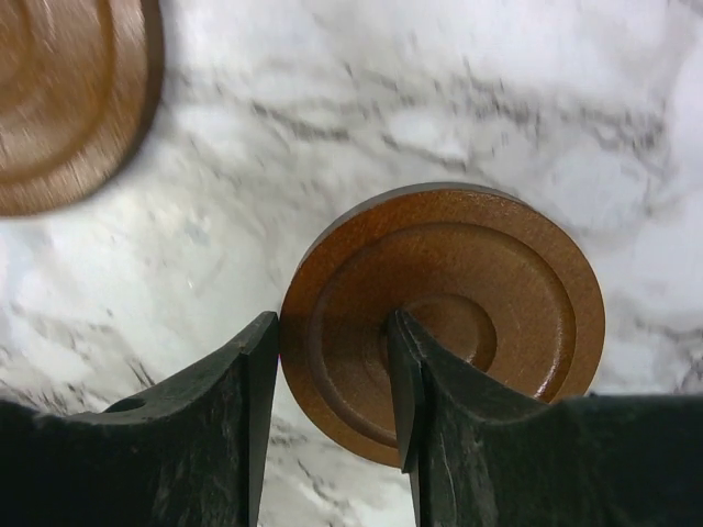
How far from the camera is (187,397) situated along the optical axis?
0.077 m

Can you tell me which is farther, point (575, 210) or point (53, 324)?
point (53, 324)

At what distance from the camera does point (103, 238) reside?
14.8cm

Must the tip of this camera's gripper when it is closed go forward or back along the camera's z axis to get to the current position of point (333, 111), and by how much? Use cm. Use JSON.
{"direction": "back", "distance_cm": 1.8}

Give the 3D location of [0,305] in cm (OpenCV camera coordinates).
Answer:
(-13.1, 1.5, 15.8)

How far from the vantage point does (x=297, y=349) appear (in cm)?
14.9

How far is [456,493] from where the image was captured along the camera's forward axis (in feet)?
0.210

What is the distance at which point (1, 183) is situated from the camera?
132mm

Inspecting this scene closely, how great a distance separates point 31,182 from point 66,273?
36 millimetres

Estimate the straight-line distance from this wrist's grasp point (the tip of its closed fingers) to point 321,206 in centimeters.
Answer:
3.8

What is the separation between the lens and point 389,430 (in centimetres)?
16.1

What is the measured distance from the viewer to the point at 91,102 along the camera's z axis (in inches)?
4.83

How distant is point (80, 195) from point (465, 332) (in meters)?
0.131

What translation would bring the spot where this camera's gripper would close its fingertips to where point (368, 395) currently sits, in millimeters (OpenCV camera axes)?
(12, 29, 7)

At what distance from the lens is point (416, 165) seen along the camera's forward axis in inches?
5.38

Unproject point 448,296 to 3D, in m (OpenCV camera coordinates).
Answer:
(0.032, 0.010, 0.145)

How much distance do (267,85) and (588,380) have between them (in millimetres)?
144

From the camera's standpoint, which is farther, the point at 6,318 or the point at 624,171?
the point at 6,318

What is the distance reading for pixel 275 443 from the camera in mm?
178

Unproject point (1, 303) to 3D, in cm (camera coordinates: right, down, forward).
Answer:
(-13.0, 1.4, 15.8)

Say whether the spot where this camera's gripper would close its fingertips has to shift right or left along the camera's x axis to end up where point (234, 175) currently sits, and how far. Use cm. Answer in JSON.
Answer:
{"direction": "left", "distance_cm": 3.2}

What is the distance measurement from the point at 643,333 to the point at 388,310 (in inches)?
3.74

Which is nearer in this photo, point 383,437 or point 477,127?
point 477,127

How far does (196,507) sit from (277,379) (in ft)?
0.330

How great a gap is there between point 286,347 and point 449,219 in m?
0.070
